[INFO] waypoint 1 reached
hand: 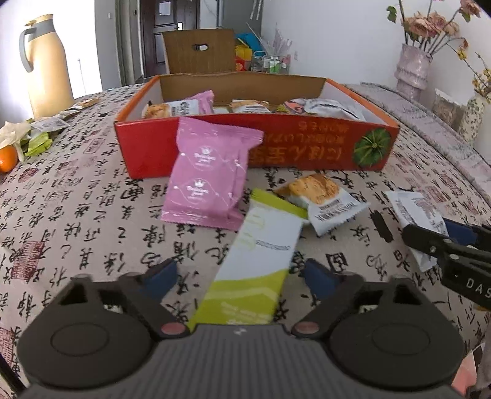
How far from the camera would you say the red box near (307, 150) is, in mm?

234 millimeters

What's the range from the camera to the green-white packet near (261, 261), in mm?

144 millimeters

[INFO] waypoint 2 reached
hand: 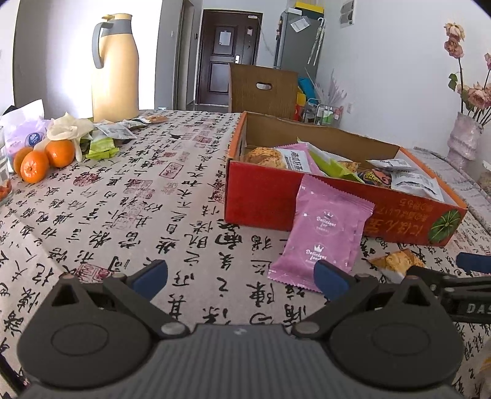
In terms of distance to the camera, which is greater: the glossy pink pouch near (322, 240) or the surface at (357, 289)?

the glossy pink pouch near (322, 240)

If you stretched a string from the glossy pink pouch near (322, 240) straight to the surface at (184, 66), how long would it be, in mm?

4001 millimeters

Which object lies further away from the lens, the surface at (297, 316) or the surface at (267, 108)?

the surface at (267, 108)

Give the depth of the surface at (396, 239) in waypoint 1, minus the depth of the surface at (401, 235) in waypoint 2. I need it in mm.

-41 millimeters

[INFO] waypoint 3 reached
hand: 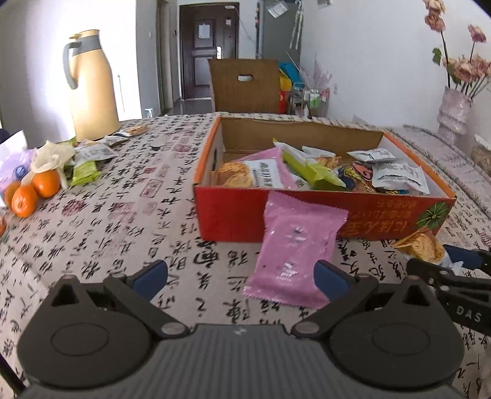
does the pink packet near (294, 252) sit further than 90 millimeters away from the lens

yes

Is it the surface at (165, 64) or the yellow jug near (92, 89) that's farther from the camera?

the surface at (165, 64)

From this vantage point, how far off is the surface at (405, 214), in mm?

210 millimeters

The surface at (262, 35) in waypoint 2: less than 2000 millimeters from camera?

no

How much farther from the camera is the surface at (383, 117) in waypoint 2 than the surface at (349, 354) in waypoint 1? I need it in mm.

1182 millimeters

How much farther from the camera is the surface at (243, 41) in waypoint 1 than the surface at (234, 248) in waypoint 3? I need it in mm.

1957 millimeters

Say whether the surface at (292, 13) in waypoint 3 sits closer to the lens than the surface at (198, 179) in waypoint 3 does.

no

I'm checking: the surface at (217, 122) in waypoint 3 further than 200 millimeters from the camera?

yes

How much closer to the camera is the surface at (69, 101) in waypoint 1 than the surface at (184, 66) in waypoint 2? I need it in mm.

2801 millimeters

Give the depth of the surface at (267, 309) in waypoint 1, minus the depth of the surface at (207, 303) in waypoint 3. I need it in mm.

-62 millimeters

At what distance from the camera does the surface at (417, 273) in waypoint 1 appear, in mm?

155 millimeters

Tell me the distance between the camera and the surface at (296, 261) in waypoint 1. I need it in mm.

168 millimeters

